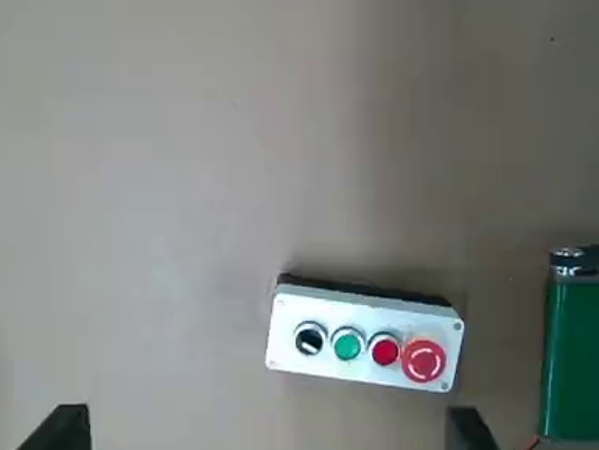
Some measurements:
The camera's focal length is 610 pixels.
Input: State whether the control box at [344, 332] appears left or right of the gripper.
Output: Right, as far as I can tell.
Input: how far away is the control box from the camera in this shot
[cm]
Output: Roughly 52.6 centimetres.
